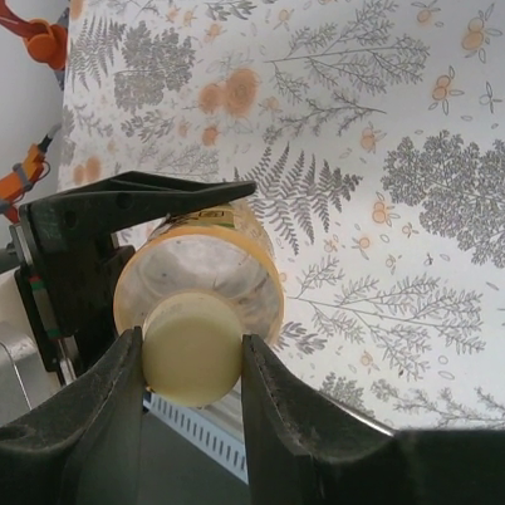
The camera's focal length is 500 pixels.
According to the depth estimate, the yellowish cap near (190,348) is 5in from the camera.
